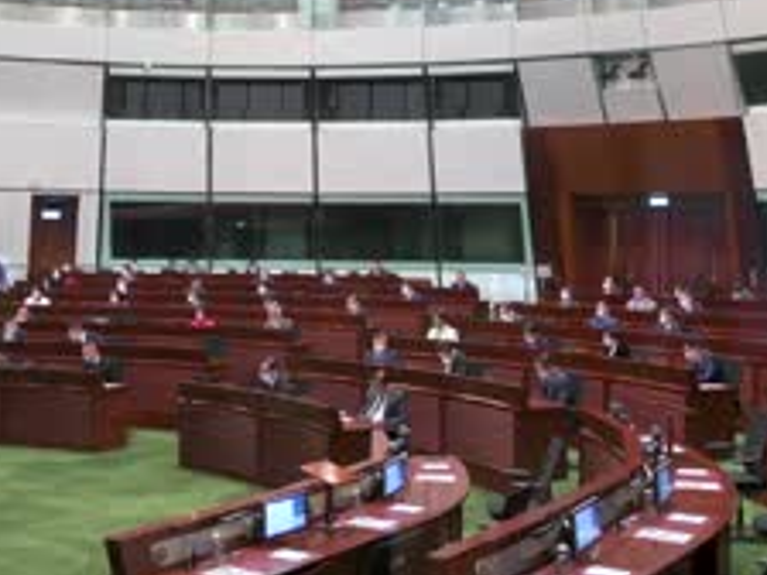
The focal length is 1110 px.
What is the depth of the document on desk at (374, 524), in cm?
685.4
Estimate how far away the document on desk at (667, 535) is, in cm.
635.9
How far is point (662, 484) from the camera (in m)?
7.145
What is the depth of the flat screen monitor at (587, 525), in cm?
613.7
